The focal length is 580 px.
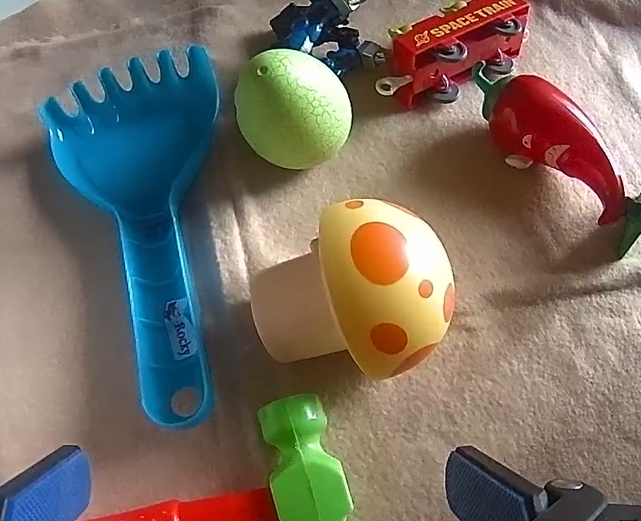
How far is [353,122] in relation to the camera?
28.2cm

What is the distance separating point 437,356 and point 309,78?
0.124m

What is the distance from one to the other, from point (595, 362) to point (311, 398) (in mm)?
126

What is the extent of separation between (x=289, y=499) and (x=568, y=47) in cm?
29.3

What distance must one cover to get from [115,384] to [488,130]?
20.7cm

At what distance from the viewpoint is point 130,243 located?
0.244 m

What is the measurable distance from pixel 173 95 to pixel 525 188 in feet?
0.597

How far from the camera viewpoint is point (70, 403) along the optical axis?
221 millimetres

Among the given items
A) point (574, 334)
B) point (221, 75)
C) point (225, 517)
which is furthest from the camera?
point (221, 75)

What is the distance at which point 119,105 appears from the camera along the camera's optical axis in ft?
0.926

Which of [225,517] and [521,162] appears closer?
[225,517]

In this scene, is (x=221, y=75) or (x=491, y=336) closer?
(x=491, y=336)

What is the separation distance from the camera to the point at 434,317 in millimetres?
187

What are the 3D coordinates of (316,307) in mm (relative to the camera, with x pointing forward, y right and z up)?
(198, -1, -16)

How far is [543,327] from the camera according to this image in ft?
0.767

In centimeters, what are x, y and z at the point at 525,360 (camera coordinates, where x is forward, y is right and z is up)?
(22.8, 8.7, -4.0)

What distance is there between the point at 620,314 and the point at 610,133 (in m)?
0.104

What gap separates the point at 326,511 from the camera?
0.594 ft

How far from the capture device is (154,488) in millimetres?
206

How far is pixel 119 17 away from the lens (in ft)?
1.078

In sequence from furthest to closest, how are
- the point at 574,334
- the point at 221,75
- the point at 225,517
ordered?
the point at 221,75 → the point at 574,334 → the point at 225,517

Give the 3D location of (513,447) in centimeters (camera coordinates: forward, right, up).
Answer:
(21.2, 7.9, -7.3)
